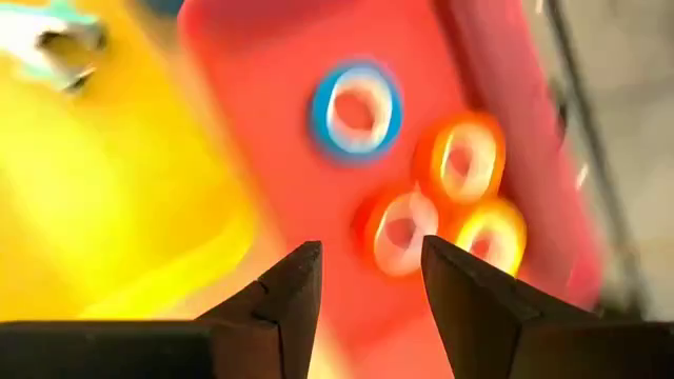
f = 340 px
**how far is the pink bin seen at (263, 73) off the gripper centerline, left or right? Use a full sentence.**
The left/right gap between the gripper fingers and the pink bin seen at (263, 73) measures 6.0 cm left.

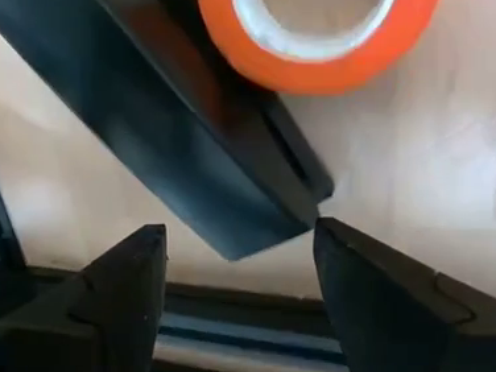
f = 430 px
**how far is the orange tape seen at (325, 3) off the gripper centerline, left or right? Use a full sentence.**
The left/right gap between the gripper fingers and the orange tape seen at (325, 3) measures 2.8 cm right.

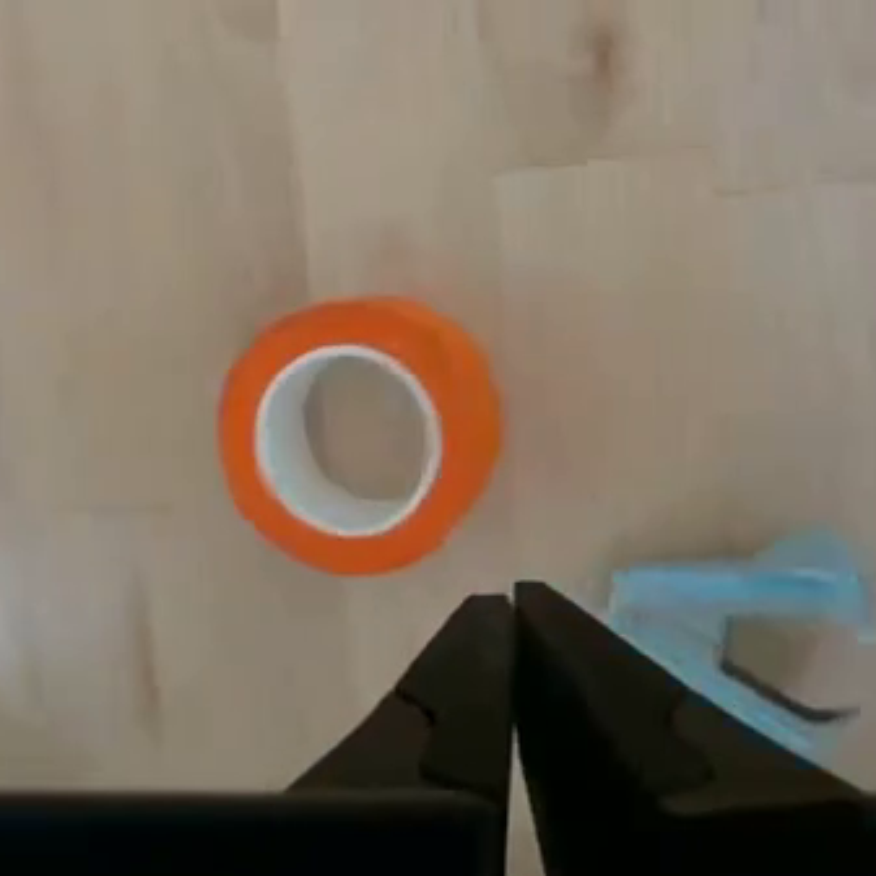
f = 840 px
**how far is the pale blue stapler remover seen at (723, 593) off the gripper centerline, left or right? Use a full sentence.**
The left/right gap between the gripper fingers and the pale blue stapler remover seen at (723, 593) measures 5.7 cm right.

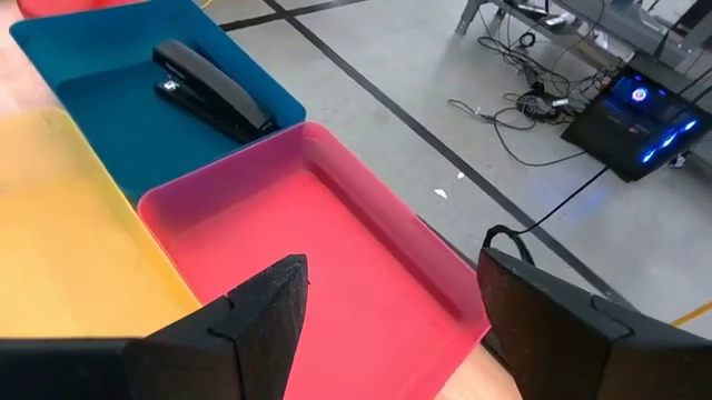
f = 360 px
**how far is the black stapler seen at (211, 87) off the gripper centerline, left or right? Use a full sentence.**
The left/right gap between the gripper fingers and the black stapler seen at (211, 87) measures 16.6 cm left.

